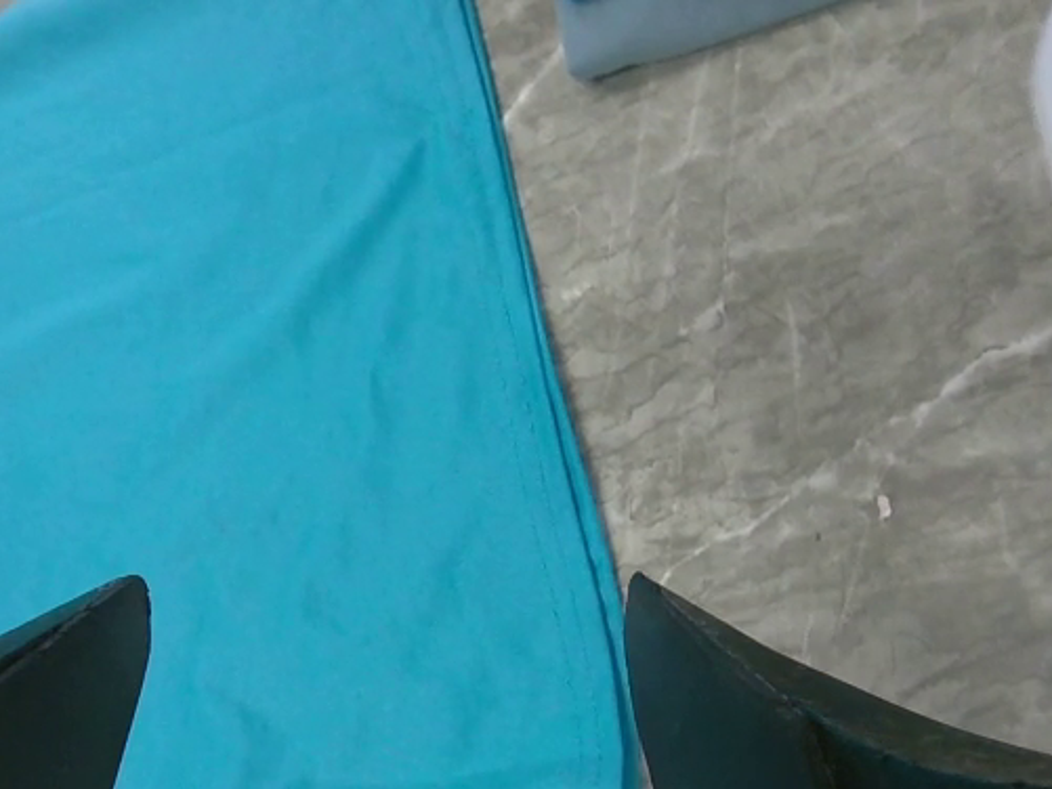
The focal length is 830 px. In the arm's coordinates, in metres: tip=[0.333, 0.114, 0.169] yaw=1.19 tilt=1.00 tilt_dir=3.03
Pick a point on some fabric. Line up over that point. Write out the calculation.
Fabric: pixel (612, 36)
Going straight down, the gripper lands at: (572, 579)
Error right in the picture ~ 0.022 m
Error up in the picture ~ 0.182 m
Picture right, in the arm's axes = (cos(yaw), sin(yaw)) = (cos(1.19), sin(1.19)) = (0.372, 0.928)
Picture up, in the arm's axes = (-sin(yaw), cos(yaw)) = (-0.928, 0.372)
Move = error right * picture right + error up * picture up = 0.022 * (0.372, 0.928) + 0.182 * (-0.928, 0.372) = (-0.161, 0.088) m
Goal = tip + move = (0.333, 0.114) + (-0.161, 0.088) = (0.172, 0.202) m
Length of the move = sqrt((-0.161)**2 + 0.088**2) = 0.183 m
Lined up already (within 0.02 m)? 0.183 >= 0.02, so no
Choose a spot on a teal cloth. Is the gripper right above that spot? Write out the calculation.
Teal cloth: pixel (145, 288)
Going straight down, the gripper lands at: (572, 579)
Error right in the picture ~ -0.188 m
Error up in the picture ~ 0.127 m
Picture right, in the arm's axes = (cos(yaw), sin(yaw)) = (cos(1.19), sin(1.19)) = (0.372, 0.928)
Picture up, in the arm's axes = (-sin(yaw), cos(yaw)) = (-0.928, 0.372)
Move = error right * picture right + error up * picture up = -0.188 * (0.372, 0.928) + 0.127 * (-0.928, 0.372) = (-0.188, -0.127) m
Goal = tip + move = (0.333, 0.114) + (-0.188, -0.127) = (0.145, -0.013) m
Length of the move = sqrt((-0.188)**2 + (-0.127)**2) = 0.227 m
Lined up (within 0.02 m)? 0.227 >= 0.02, so no
